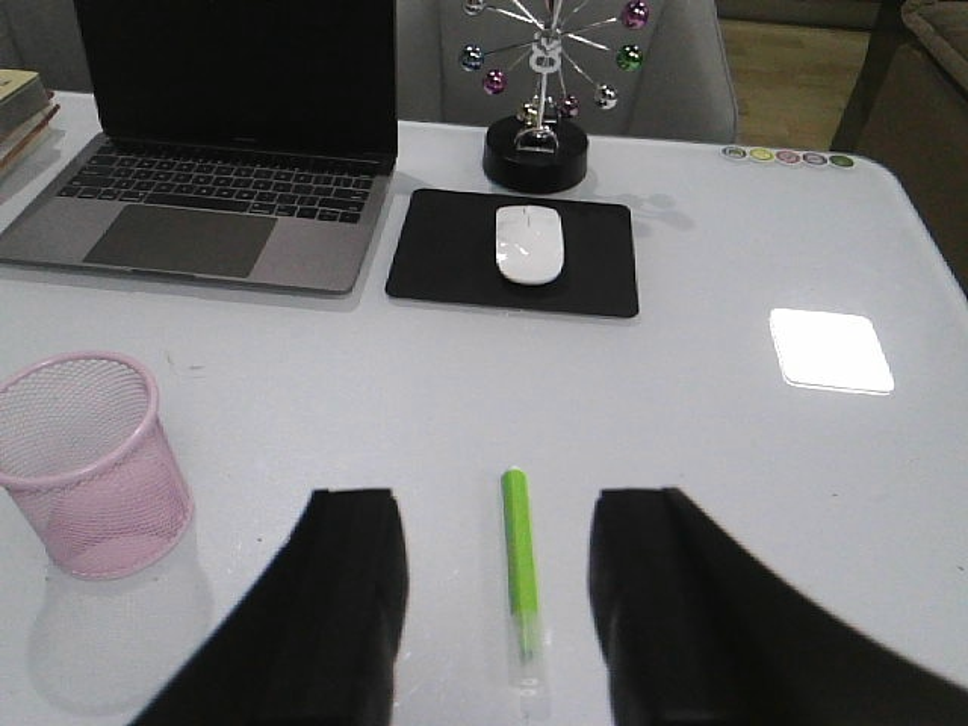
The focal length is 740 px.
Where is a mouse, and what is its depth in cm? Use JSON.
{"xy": [530, 241], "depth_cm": 63.1}
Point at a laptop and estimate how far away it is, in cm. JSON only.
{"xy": [239, 162], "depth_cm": 72.7}
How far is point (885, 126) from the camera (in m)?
1.500
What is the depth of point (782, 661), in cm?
7.1
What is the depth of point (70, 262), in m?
0.607
